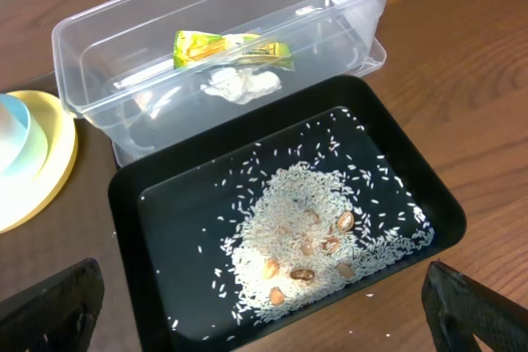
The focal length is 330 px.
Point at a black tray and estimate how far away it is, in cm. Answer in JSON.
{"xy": [168, 201], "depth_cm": 32.8}
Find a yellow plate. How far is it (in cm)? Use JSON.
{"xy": [44, 187], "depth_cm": 34.2}
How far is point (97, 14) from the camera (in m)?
0.328
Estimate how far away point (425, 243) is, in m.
0.279
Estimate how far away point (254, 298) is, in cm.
27.7
